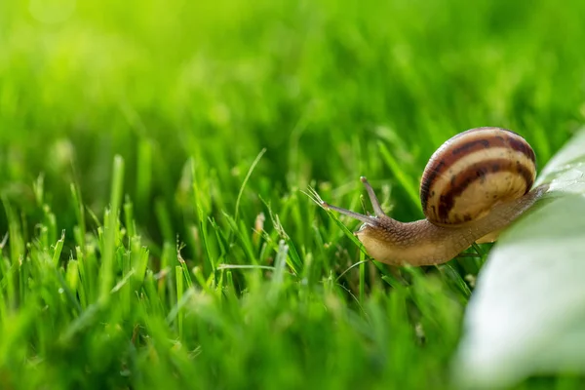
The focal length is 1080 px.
Operator: Tell me the distance from the camera to the brown striped shell at (476, 175). Reply in plain English.
Robot: That's 19.6 cm.
Operator: what length is the brown striped shell at (476, 175)
Reply in plain English.
Robot: 2.2 cm.
